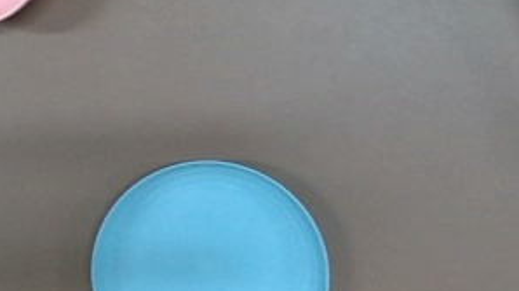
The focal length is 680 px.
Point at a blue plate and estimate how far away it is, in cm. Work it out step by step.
Pixel: (208, 272)
Edge pixels: (91, 275), (330, 275)
Size in pixels = 330 - 91 = 239 px
Physical size ≈ 20.5 cm
Depth = focal length * physical size / size in pixels = 680 * 20.5 / 239 = 58.3 cm
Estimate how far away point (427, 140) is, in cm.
55.5
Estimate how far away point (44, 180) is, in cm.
57.6
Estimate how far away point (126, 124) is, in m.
0.563
